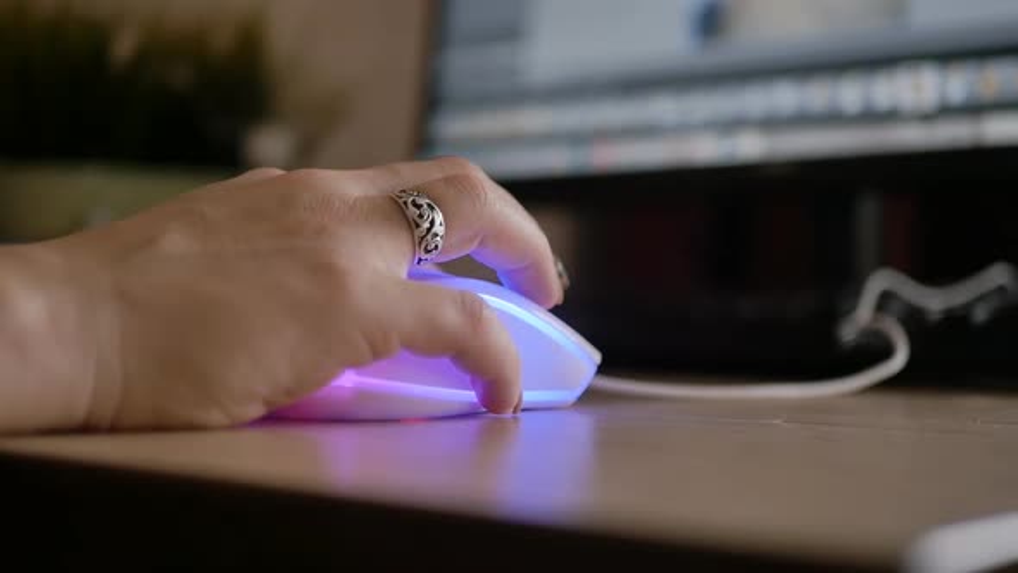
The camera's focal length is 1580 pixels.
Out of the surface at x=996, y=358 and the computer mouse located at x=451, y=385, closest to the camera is the computer mouse located at x=451, y=385.
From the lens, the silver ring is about 49.7 cm away.
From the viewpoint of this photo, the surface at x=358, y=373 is 47.7 cm away.
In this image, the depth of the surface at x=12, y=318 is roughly 43.4 cm.
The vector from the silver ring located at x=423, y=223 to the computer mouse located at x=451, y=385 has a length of 5.2 cm.
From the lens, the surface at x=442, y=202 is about 51.0 cm away.
